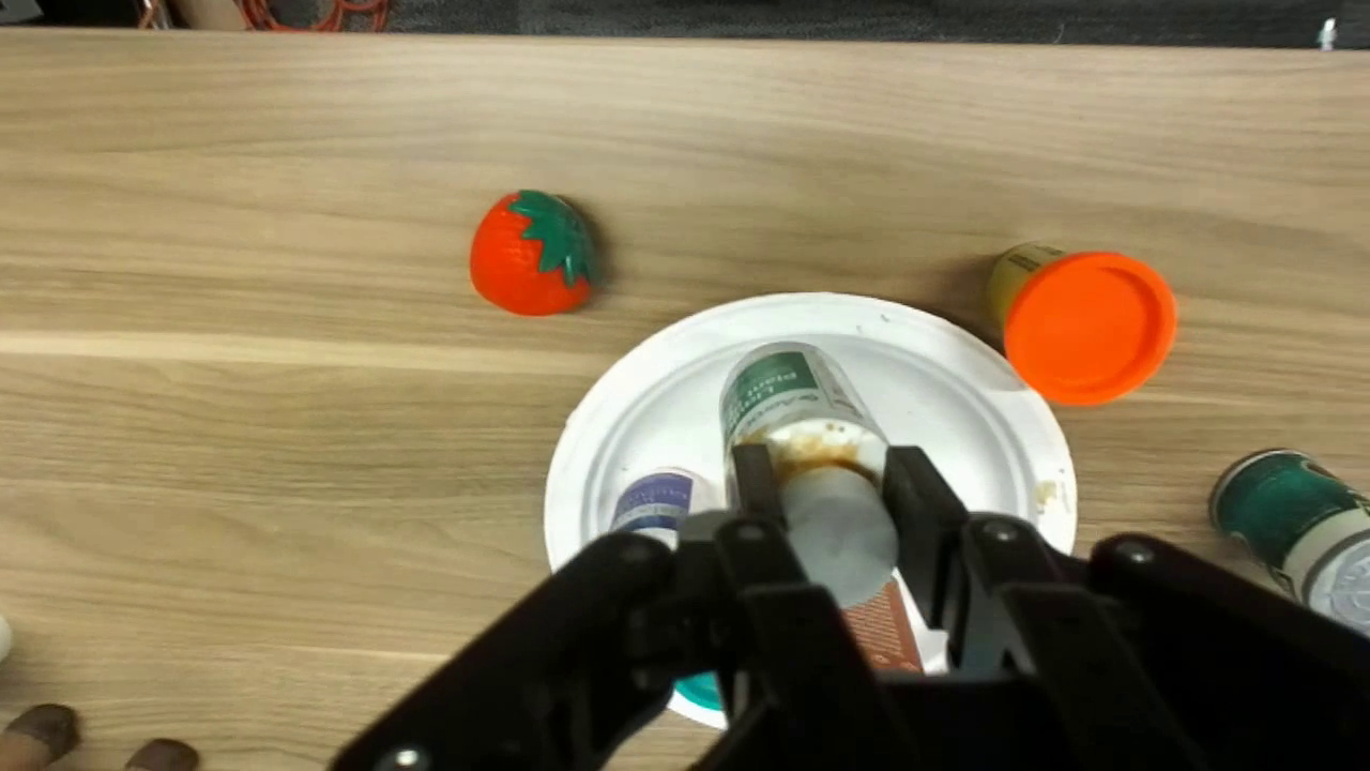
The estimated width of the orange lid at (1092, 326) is 5.4 centimetres.
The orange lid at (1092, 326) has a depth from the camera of 25.6 centimetres.
